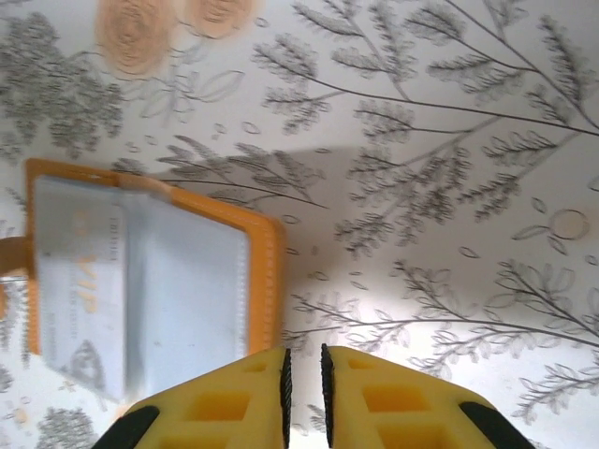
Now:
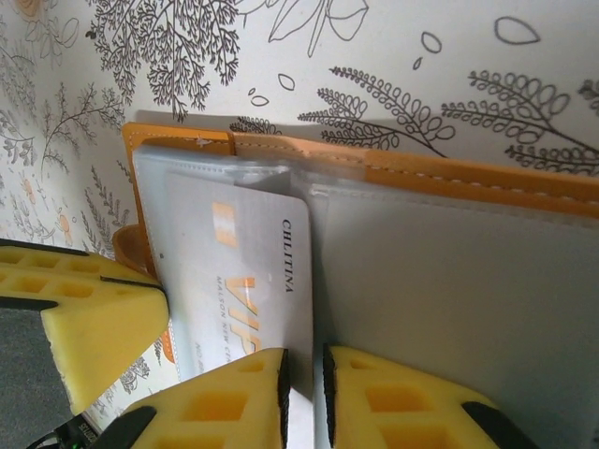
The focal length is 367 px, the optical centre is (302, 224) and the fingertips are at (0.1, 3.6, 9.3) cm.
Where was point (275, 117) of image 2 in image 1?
[143, 159]
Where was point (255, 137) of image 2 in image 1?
[131, 174]
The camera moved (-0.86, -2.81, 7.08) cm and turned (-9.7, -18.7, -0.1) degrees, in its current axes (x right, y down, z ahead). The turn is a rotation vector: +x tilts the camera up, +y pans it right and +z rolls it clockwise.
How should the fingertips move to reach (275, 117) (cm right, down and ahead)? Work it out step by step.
In image 1: (143, 159)
Lens distortion: small
Corrected for the turn = (143, 159) rotated by (9.7, 18.7, 0.1) degrees = (268, 100)
Disparity in y = 100 - 117 = -17 px
Pixels from centre = 100 - 224 = -124 px
Depth = (focal length * move down - pixels from centre * move ahead) / disparity = (367 * (-2.81) - (-124) * 7.08) / (-17) = (-1031.27 - (-877.92)) / (-17) = -153.35 / (-17) = 9.0 cm
Right of the camera = (x - centre x) * depth / focal length = (275 - 302) * 9.0 / 367 = -0.7 cm
Down from the camera = (y - centre y) * depth / focal length = (117 - 224) * 9.0 / 367 = -2.6 cm
Offset = (right, down, depth) - fingertips = (-0.7, -2.6, 9.0) - (0.1, 3.6, 9.3) = (-0.8, -6.2, -0.3) cm
Between the fingers? no
